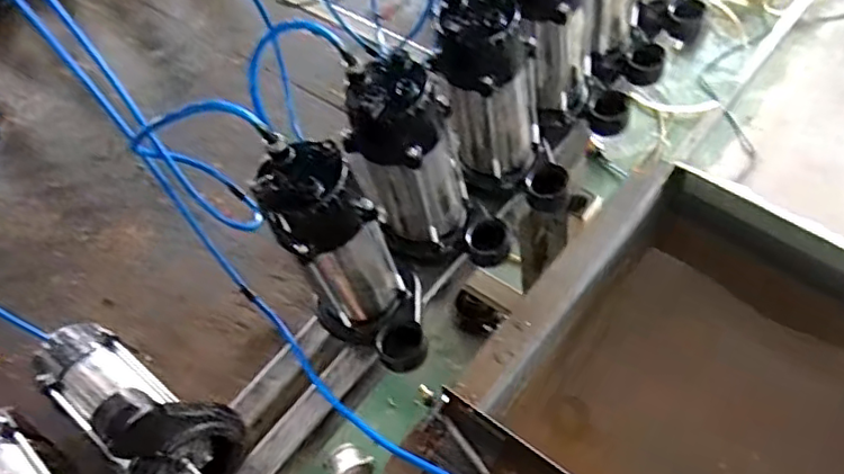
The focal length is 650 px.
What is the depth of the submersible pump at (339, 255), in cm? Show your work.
Edges: (275, 138), (412, 370)
Actual size: about 27.8 cm
Size in the image = sqrt((412 - 275)^2 + (370 - 138)^2) = 269 px
Distance from the camera = focal length * actual size / size in the image = 650 * 27.8 / 269 = 67.2 cm
